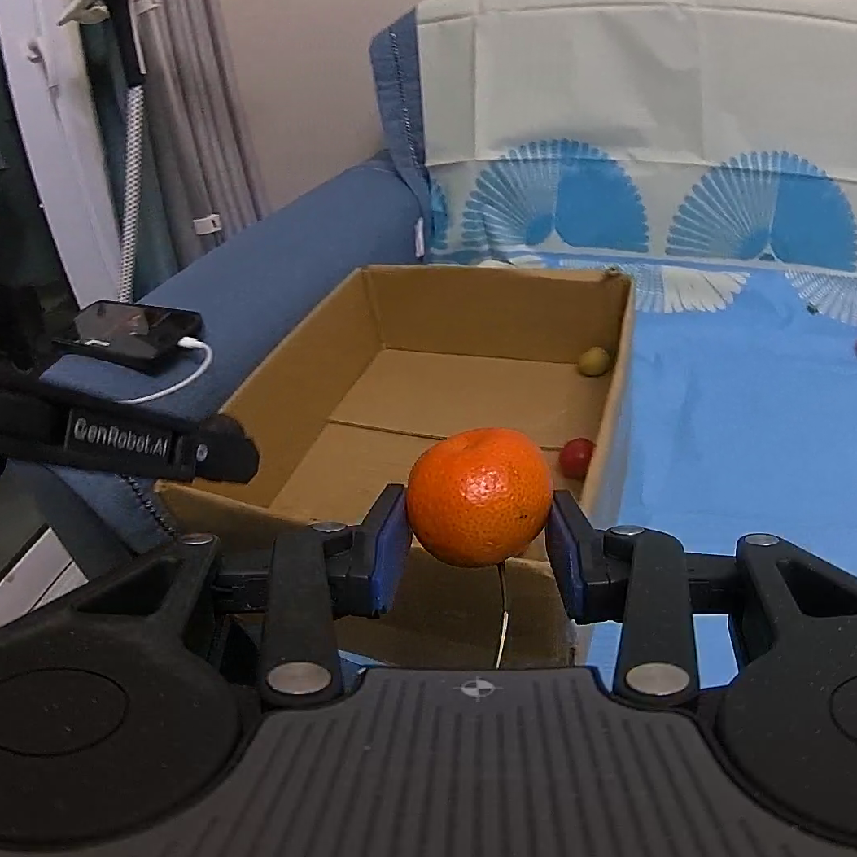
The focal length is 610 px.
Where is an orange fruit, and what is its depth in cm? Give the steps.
Pixel: (478, 492)
Edges: (406, 507), (552, 488)
Apparent span = √((552 - 406)² + (507 - 488)²) = 147 px
True span ≈ 3.2 cm
Distance from the camera = focal length · true span / apparent span = 610 · 3.2 / 147 = 13.3 cm
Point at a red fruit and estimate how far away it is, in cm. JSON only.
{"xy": [569, 463], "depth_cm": 47.0}
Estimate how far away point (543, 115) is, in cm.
78.0
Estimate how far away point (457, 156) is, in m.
0.831
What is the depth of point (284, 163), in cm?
117.4
